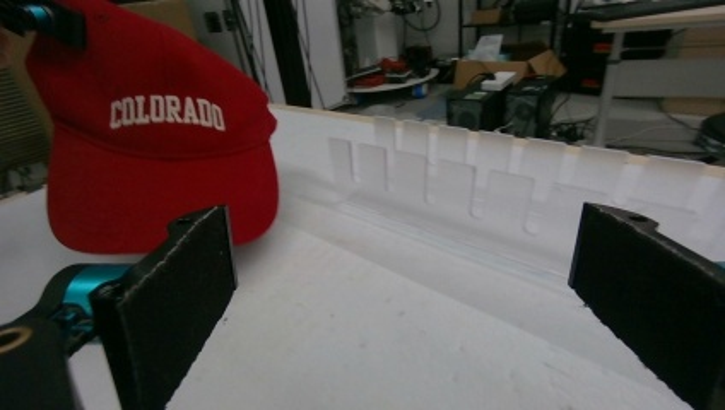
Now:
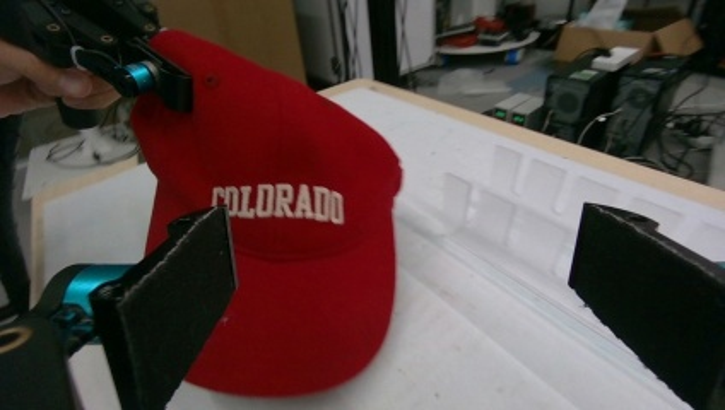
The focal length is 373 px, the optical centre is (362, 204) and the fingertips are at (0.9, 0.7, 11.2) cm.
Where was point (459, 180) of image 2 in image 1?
[341, 142]
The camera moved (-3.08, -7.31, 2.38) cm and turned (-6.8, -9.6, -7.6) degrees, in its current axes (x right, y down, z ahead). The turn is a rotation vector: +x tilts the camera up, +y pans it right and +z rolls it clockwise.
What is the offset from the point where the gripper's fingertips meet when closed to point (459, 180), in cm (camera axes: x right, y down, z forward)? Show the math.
In image 1: (341, 142)
Lens distortion: small
Corrected for the turn = (341, 142) rotated by (6.8, 9.6, 7.6) degrees = (416, 97)
Parallax in y = 97 - 180 = -83 px
Pixels from centre = 97 - 204 = -107 px
Depth = (focal length * move down - pixels from centre * move ahead) / parallax = (373 * (-7.31) - (-107) * 2.38) / (-83) = (-2726.63 - (-254.66)) / (-83) = -2471.97 / (-83) = 29.8 cm
Right of the camera = (x - centre x) * depth / focal length = (459 - 362) * 29.8 / 373 = 7.7 cm
Down from the camera = (y - centre y) * depth / focal length = (180 - 204) * 29.8 / 373 = -1.9 cm
Offset = (right, down, depth) - fingertips = (7.7, -1.9, 29.8) - (0.9, 0.7, 11.2) = (6.8, -2.6, 18.6) cm
Between the fingers? no
